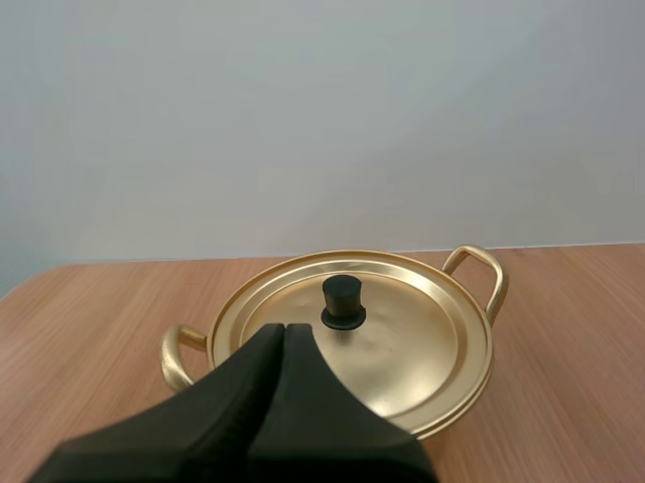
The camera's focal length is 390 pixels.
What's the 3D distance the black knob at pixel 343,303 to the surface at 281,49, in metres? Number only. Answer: 0.241
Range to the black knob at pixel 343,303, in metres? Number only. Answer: 0.225
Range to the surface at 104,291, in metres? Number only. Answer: 0.405
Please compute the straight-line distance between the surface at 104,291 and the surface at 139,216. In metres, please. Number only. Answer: 0.086
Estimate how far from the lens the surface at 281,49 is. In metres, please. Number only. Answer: 0.343
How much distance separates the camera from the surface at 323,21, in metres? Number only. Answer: 0.332
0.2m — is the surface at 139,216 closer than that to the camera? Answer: No
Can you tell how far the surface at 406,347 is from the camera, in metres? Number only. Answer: 0.216
